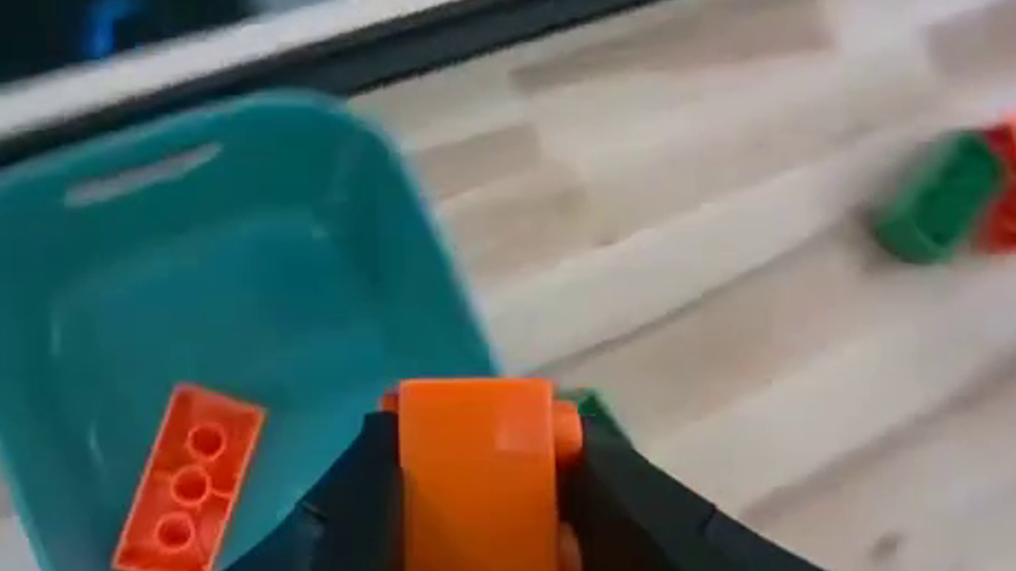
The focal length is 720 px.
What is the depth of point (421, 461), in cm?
8.8
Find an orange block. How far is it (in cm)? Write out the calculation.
Location: (193, 472)
Opposite edges: (145, 473), (232, 504)
Span in pixels = √((232 − 145)² + (504 − 473)²) = 92 px
True span ≈ 3.1 cm
Depth = focal length × true span / span in pixels = 720 × 3.1 / 92 = 24.3 cm
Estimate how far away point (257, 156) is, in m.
0.23
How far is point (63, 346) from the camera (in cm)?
25.7
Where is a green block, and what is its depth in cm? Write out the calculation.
Location: (928, 220)
Opposite edges: (896, 255), (993, 152)
Span in pixels = √((993 − 896)² + (255 − 152)²) = 141 px
True span ≈ 6.8 cm
Depth = focal length × true span / span in pixels = 720 × 6.8 / 141 = 34.7 cm
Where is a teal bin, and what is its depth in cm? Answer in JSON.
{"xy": [204, 251], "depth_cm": 27.1}
